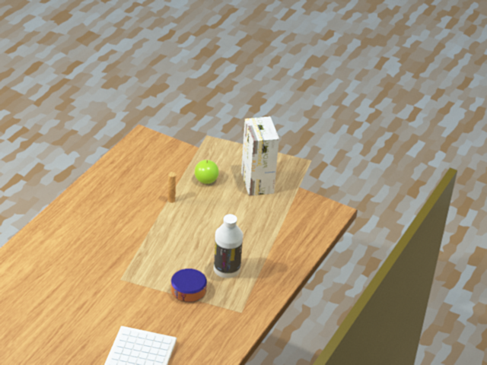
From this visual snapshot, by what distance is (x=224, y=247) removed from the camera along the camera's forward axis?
2658 mm

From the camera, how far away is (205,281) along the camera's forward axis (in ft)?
8.718

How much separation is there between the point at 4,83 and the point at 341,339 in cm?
253.9

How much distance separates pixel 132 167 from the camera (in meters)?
3.027

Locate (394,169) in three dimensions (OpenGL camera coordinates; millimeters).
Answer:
(553, 49, -4151)

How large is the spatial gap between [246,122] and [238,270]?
1.337 ft

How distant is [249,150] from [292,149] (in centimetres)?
131.5

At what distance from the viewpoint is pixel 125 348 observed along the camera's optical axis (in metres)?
2.505

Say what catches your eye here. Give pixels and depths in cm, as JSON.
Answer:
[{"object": "cylinder", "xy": [171, 187], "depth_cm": 289.0}, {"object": "bottle", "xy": [228, 248], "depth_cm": 265.8}]

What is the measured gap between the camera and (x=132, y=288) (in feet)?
8.776

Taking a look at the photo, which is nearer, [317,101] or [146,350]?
[146,350]

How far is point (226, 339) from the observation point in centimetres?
256.5

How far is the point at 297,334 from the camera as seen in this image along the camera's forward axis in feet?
11.427

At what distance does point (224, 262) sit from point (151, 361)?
0.331 metres

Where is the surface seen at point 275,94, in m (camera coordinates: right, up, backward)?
(0.125, 0.347, -4.479)

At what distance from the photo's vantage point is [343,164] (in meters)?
4.155

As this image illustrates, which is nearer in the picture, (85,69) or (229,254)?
(229,254)

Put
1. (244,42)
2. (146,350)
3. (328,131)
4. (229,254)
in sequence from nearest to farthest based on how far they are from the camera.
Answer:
(146,350) → (229,254) → (328,131) → (244,42)
